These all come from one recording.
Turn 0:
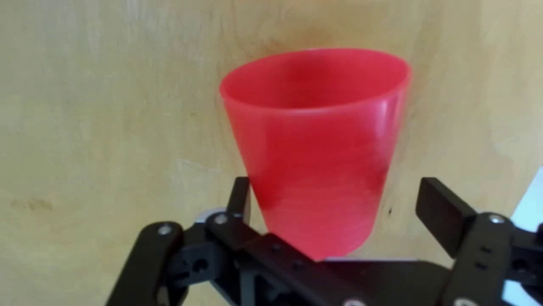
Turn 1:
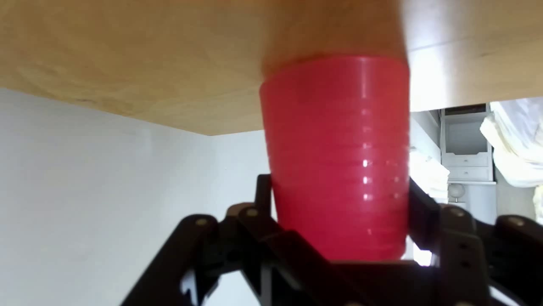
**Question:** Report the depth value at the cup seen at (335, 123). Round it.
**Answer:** The camera is 12 centimetres from the cup seen at (335, 123).

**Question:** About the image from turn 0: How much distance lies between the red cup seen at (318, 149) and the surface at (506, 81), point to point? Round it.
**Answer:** About 11 centimetres apart.

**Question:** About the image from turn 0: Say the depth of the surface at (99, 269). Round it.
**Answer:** It's roughly 24 centimetres from the lens.

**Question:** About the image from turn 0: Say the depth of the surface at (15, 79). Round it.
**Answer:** I'd say 18 centimetres.

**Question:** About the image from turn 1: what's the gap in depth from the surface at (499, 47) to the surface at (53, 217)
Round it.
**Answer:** I'd say 17 centimetres.

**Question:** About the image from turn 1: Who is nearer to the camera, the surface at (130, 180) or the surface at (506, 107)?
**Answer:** That would be the surface at (130, 180).

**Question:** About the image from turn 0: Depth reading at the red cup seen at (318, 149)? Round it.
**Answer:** 11 centimetres from the camera.

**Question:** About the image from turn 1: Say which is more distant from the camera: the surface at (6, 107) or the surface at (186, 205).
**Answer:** I think the surface at (186, 205).

